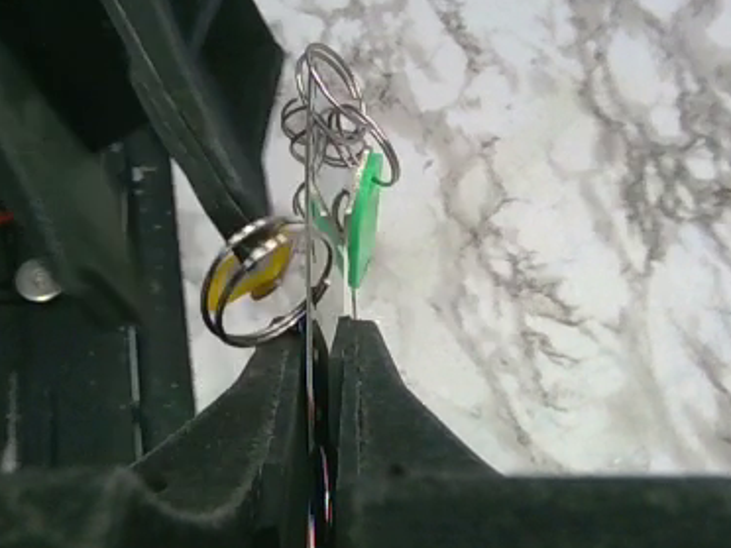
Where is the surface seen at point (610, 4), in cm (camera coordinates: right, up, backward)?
(20.0, 22.0, -61.7)

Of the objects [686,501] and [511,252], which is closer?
[686,501]

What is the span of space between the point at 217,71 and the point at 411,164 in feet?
1.20

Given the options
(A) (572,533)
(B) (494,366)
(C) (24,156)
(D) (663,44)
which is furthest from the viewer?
(D) (663,44)

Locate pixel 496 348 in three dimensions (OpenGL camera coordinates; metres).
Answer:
(0.076, -0.043, -0.451)

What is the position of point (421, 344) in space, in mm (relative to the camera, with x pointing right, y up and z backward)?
(32, -40, -448)

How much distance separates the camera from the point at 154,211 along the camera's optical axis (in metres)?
0.48

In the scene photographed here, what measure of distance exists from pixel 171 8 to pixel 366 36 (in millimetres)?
457

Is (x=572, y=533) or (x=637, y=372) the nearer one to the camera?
(x=572, y=533)

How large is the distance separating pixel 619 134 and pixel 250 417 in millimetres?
504

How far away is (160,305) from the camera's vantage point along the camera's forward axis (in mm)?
452

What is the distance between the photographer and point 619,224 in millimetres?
504

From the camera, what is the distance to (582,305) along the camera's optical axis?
47.0 centimetres

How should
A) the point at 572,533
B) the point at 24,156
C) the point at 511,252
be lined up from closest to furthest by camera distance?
the point at 572,533 < the point at 24,156 < the point at 511,252

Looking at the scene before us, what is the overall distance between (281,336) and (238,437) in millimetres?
42

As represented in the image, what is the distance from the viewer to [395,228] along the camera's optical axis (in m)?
0.49

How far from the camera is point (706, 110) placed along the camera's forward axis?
1.851ft

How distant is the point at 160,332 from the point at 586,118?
1.084 ft

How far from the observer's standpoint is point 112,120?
0.18 meters

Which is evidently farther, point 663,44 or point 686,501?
point 663,44

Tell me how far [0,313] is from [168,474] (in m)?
0.40

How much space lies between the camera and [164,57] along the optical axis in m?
0.13

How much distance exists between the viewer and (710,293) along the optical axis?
48.2 centimetres
